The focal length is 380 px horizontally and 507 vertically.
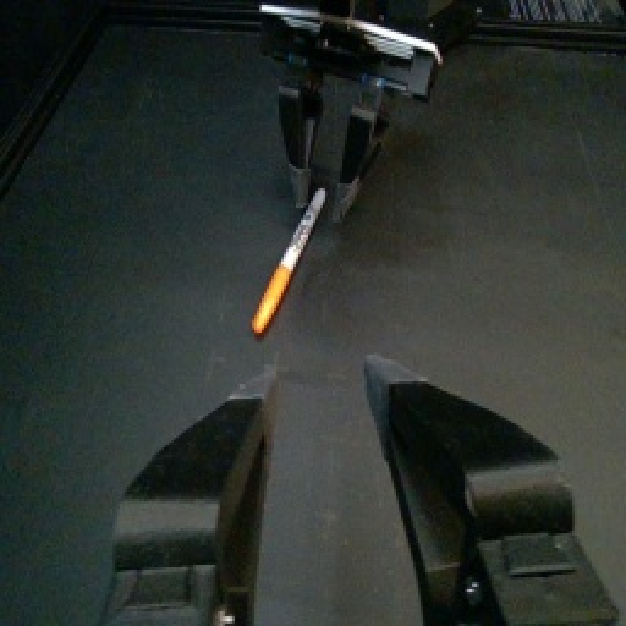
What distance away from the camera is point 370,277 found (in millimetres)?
346

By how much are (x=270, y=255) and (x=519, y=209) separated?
25.0 cm

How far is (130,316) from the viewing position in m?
0.332

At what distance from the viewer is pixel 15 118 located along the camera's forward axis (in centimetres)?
43.2

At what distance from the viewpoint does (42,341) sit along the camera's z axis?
0.323m

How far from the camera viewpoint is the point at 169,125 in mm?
440

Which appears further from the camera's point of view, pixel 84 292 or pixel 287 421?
pixel 84 292

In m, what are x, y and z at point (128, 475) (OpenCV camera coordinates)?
(-0.133, 0.086, 0.275)

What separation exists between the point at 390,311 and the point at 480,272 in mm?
92

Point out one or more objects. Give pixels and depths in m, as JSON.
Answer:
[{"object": "pen", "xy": [284, 265], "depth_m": 0.344}]

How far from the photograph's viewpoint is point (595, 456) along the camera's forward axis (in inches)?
10.88

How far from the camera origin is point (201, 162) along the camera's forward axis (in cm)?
41.4

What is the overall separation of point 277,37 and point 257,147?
0.137 m

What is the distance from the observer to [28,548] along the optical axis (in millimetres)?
255

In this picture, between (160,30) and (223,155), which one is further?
(160,30)

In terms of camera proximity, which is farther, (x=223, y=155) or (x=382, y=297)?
(x=223, y=155)

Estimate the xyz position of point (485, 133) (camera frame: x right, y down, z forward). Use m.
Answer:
(0.195, -0.156, 0.430)

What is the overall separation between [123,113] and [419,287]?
37.5 centimetres
